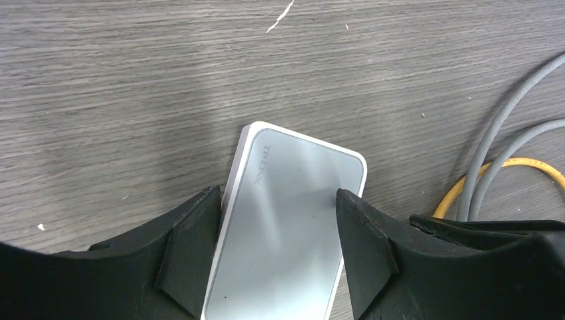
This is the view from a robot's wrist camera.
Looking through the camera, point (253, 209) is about 13.9 cm away.
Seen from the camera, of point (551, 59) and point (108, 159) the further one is point (551, 59).
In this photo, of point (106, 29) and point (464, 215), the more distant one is point (464, 215).
